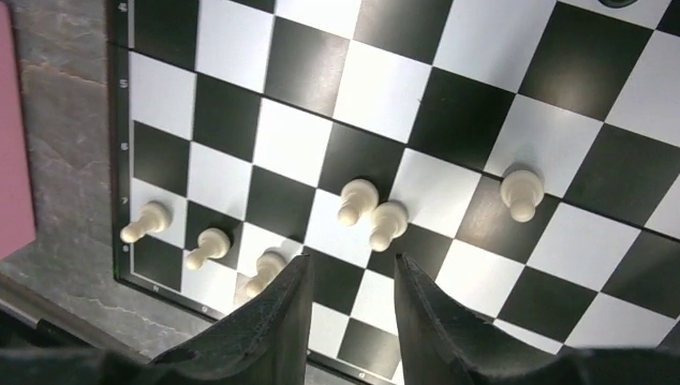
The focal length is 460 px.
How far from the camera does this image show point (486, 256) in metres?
0.19

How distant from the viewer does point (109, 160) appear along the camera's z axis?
238mm

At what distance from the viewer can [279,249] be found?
22.6 cm

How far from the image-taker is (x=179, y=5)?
0.19m

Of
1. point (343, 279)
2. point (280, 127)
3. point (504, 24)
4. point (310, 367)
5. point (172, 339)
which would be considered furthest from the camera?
point (172, 339)

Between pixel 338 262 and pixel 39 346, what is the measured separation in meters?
0.27

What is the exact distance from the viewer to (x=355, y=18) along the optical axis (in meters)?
0.17

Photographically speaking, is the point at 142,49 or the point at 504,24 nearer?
the point at 504,24

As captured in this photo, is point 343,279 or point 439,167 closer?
point 439,167

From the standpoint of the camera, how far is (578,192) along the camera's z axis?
0.557 feet

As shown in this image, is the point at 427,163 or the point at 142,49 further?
the point at 142,49

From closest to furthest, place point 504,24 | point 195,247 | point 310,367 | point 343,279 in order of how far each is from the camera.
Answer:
point 504,24 → point 343,279 → point 195,247 → point 310,367

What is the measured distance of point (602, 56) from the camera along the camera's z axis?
14.9 cm

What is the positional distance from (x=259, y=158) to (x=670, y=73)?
0.516 ft

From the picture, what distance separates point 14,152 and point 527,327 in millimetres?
284

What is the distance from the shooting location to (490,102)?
167 mm

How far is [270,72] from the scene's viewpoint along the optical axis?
18.9 cm

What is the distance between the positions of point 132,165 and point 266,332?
17.7cm

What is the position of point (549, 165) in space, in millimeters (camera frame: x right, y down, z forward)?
(78, -10, 169)

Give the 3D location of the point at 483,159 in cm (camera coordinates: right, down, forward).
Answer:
(5.5, -1.3, 17.6)

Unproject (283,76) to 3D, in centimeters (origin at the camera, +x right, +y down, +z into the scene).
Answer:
(-2.2, -4.6, 18.8)

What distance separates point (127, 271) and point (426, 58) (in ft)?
0.68

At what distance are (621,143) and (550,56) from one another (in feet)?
0.13
